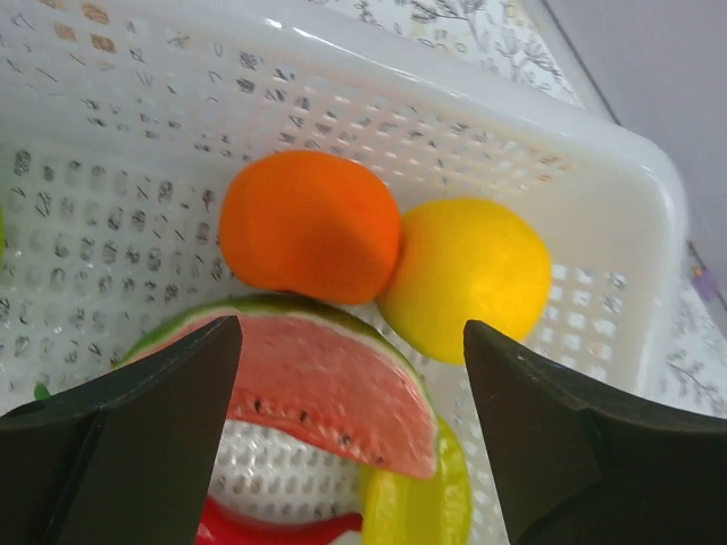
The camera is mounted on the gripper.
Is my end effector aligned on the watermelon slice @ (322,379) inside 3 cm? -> Nope.
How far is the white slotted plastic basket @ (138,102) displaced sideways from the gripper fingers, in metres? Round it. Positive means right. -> -0.08
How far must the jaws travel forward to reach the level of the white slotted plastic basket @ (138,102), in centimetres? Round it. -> 7
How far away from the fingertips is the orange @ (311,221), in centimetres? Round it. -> 4
